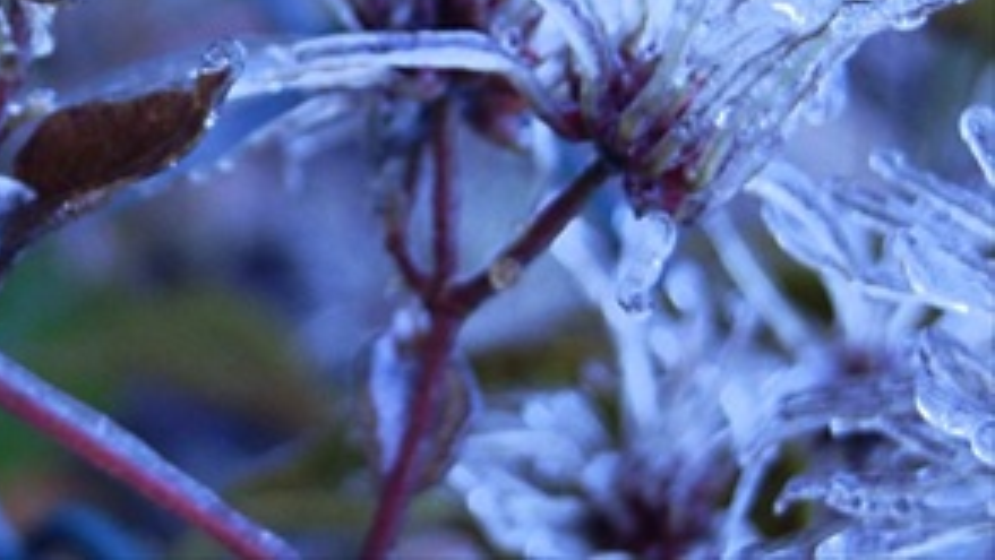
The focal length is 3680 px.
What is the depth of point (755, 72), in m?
0.162
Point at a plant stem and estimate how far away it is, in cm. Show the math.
Position in the image: (524, 242)
Edges: (446, 313), (609, 164)
Apparent span = sqrt((609 - 446)**2 + (313 - 164)**2) = 221 px
Physical span ~ 1.0 cm
Depth = focal length * physical span / apparent span = 3680 * 1.0 / 221 = 16.7 cm
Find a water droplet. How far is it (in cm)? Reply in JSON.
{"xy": [643, 259], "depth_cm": 15.7}
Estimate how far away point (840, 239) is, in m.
0.172
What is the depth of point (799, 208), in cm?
17.1
